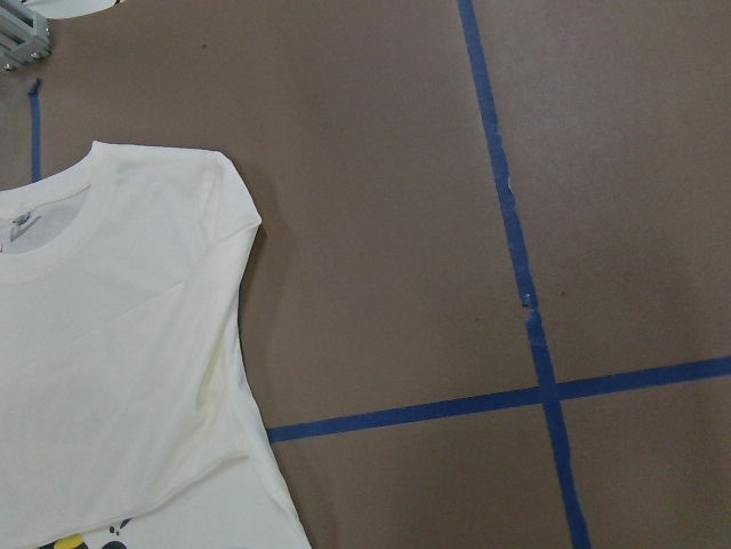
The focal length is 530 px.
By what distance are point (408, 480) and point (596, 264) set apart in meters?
0.179

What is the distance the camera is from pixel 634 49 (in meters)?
0.340

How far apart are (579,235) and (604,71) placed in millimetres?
110

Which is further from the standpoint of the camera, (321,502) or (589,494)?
(321,502)

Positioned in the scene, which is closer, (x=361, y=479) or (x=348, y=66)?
(x=361, y=479)

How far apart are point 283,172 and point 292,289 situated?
3.63 inches

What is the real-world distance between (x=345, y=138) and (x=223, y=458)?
0.803ft

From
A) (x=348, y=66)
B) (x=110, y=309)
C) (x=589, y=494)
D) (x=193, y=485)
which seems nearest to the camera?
(x=589, y=494)

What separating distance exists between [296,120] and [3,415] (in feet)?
1.136

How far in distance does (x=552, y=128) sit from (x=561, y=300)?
11.4 cm

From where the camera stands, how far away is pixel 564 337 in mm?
323

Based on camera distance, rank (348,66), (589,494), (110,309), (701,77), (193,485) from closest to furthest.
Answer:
(589,494)
(701,77)
(193,485)
(348,66)
(110,309)

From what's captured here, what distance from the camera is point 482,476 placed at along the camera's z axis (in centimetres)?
32.3

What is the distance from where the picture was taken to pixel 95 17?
494 mm

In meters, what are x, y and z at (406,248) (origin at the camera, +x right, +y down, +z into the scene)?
(0.027, -0.017, 0.364)

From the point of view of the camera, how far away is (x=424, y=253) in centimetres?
35.9

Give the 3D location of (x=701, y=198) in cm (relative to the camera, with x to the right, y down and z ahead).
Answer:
(19.9, -4.4, 31.4)

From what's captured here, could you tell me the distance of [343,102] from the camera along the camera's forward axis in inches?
15.71

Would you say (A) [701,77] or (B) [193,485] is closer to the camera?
(A) [701,77]

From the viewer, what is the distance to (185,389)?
0.385 metres

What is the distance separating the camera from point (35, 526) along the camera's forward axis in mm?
411

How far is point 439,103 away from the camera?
1.231ft

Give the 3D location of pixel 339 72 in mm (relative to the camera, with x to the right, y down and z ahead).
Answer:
(-21, -153, 404)
